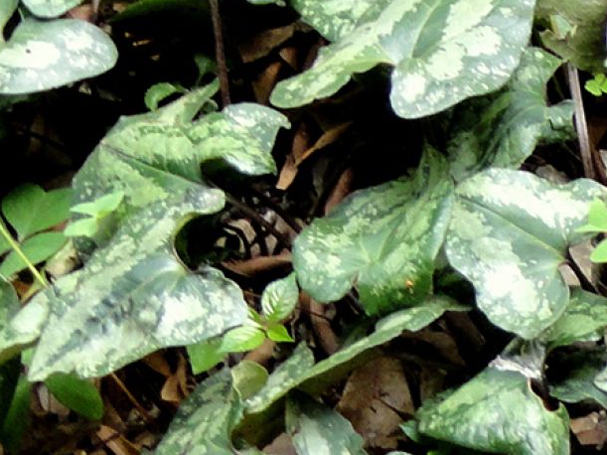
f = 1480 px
How far does the camera sit from the small green seedling at pixel column 251, row 329?
A: 250 millimetres B: 507 millimetres
B

how long the small green seedling at pixel column 251, row 329 is?
A: 23 millimetres B: 46 millimetres
B

